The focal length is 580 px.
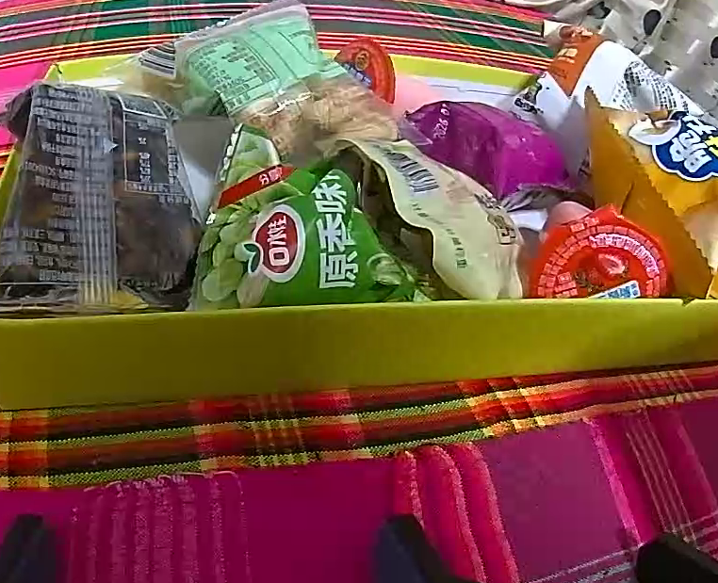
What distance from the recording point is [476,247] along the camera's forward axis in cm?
14.6

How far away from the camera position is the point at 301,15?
19.3 cm

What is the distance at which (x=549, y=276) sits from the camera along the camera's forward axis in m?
0.162

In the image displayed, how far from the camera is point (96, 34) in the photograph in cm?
33.3

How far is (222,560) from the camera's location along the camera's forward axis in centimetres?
11.0

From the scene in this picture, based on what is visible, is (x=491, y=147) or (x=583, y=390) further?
(x=491, y=147)

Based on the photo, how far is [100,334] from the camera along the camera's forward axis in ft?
0.369

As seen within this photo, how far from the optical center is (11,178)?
0.138m

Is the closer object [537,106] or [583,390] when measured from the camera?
[583,390]

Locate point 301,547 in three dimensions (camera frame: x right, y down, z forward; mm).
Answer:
(-11, 55, 116)

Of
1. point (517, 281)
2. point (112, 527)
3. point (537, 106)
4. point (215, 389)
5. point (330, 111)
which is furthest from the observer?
point (537, 106)

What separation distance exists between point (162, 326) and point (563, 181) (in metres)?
0.152

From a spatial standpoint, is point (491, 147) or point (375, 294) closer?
point (375, 294)

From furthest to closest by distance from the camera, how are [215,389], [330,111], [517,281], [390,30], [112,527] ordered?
[390,30]
[330,111]
[517,281]
[215,389]
[112,527]

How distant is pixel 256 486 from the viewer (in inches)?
4.89

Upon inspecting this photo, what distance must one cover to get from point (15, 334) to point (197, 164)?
7.0cm

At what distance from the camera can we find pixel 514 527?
0.426ft

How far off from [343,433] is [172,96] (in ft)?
0.384

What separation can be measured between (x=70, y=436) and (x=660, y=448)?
0.551 ft

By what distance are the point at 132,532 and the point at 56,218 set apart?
0.076 m

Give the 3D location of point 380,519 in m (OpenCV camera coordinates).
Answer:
(0.006, 0.051, 0.125)

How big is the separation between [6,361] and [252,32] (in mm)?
131

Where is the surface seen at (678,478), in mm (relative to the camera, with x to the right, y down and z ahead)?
(101, 50, 151)
